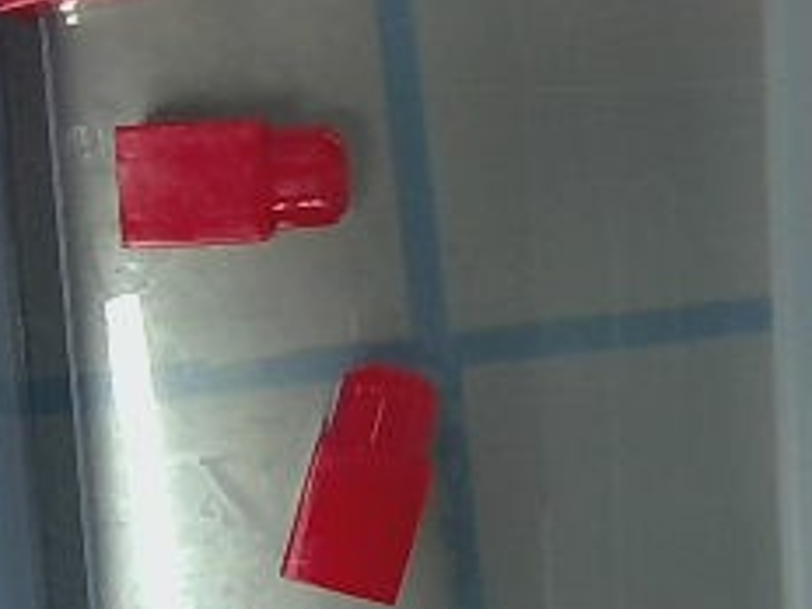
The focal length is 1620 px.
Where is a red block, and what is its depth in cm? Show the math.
Position in the image: (362, 498)
Edge pixels: (336, 590), (402, 372)
Apparent size = sqrt((402 - 336)**2 + (590 - 372)**2) = 228 px
Real size ~ 5.8 cm
Distance = focal length * real size / apparent size = 1620 * 5.8 / 228 = 41.2 cm
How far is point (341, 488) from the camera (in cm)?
40.8
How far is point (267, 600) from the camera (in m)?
0.443
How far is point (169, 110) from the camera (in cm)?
43.1
